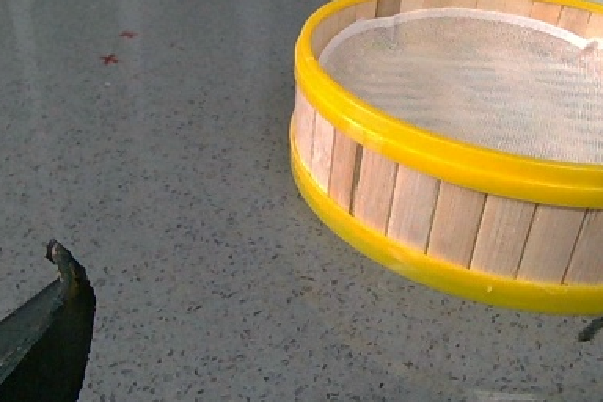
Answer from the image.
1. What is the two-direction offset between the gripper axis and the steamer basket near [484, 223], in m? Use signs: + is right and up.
0.064, -0.071
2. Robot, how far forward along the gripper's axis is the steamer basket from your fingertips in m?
0.115
